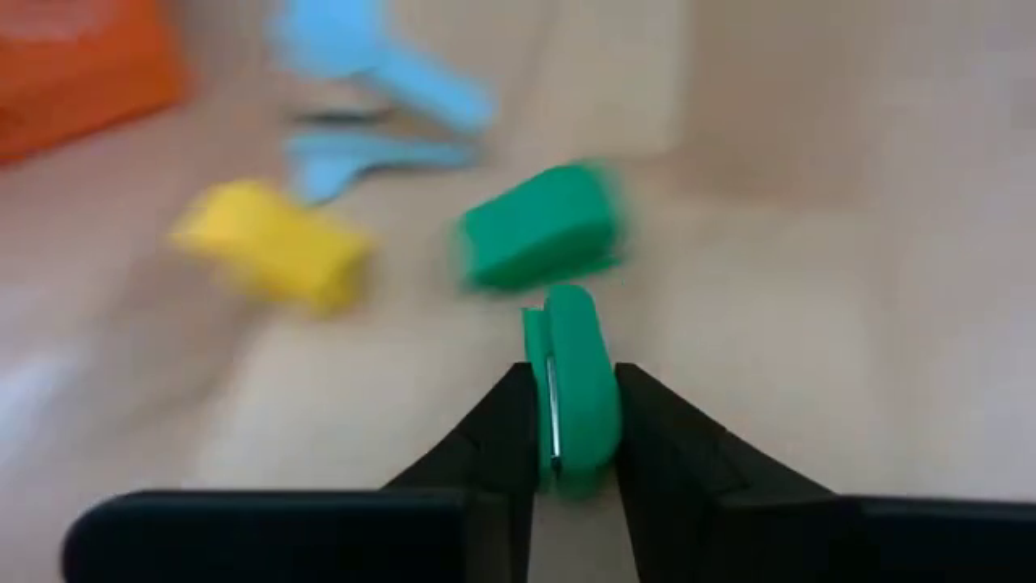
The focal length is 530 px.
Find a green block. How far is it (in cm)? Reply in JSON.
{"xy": [541, 235], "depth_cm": 10.3}
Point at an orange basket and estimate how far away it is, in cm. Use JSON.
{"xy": [91, 63], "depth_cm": 15.3}
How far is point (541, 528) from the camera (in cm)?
8.7
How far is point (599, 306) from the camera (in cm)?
10.6
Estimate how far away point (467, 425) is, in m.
0.075
